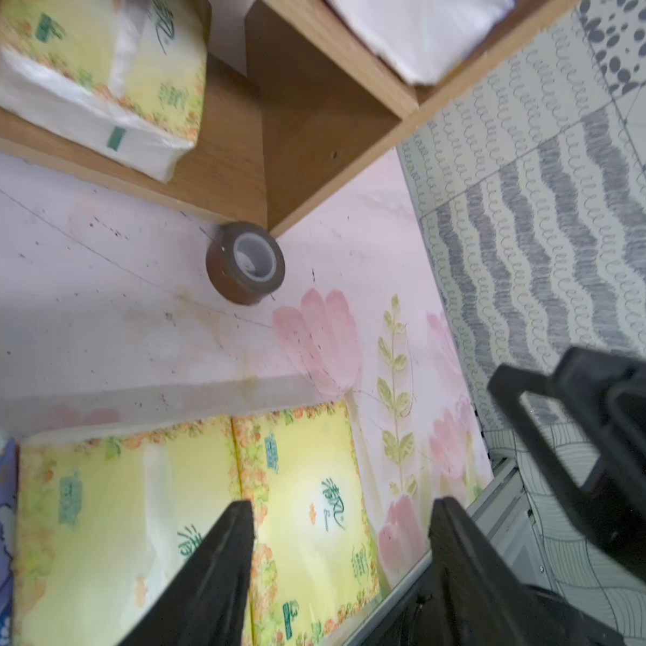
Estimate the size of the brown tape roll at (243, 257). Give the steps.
Actual size ~ 5.9 cm
Opposite edges: (212, 283), (274, 240)
Size in pixels = sqrt((274 - 212)**2 + (283 - 240)**2) = 75 px
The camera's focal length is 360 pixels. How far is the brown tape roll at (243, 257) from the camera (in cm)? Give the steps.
Distance from the camera = focal length * actual size / size in pixels = 360 * 5.9 / 75 = 28.3 cm
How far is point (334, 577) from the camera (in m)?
0.220
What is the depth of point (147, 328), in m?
0.236
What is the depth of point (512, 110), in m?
0.527
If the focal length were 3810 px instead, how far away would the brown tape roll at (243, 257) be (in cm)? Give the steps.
Distance from the camera = focal length * actual size / size in pixels = 3810 * 5.9 / 75 = 299.7 cm
